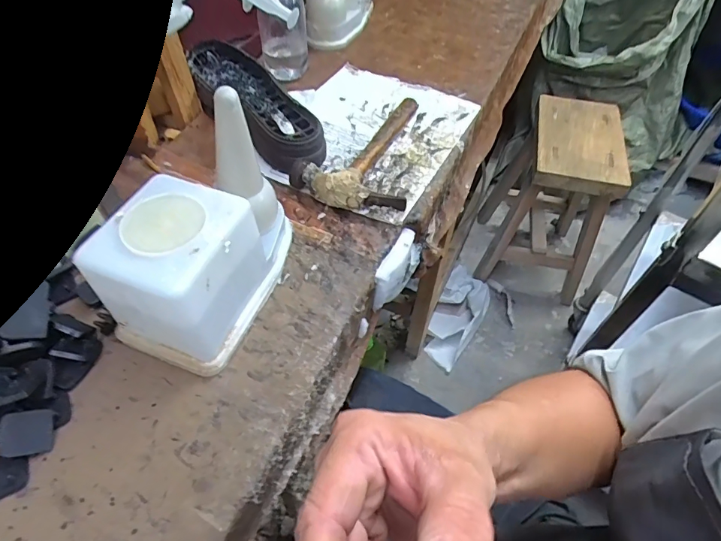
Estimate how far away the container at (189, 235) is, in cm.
40.1
